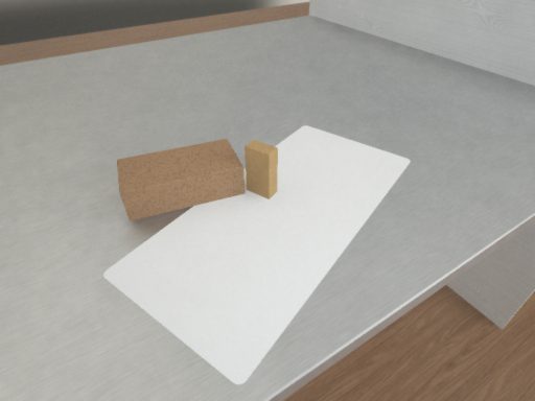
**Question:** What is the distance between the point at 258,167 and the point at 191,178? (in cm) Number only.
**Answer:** 9.6

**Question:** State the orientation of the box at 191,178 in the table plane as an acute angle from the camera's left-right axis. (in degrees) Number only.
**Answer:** 21

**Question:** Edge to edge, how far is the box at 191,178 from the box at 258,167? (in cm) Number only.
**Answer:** 0.5

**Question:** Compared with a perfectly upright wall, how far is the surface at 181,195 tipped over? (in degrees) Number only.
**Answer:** 0

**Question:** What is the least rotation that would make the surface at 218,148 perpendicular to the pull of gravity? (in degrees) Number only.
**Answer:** 0

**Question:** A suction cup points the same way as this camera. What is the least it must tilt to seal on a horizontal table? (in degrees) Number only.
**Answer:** 50

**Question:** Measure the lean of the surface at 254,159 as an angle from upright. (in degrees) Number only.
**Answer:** 0

